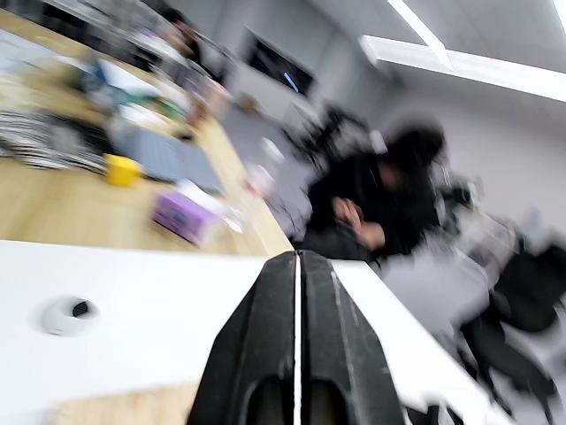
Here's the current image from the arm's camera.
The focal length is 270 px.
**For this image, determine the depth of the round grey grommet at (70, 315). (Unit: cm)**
32.4 cm

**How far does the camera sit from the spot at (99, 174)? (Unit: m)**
0.594 m

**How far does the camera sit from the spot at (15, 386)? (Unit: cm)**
24.8 cm

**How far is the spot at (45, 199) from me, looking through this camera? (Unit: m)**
0.469 m

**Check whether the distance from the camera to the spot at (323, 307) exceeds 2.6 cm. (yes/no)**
Yes

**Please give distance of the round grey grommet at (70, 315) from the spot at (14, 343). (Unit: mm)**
56 mm

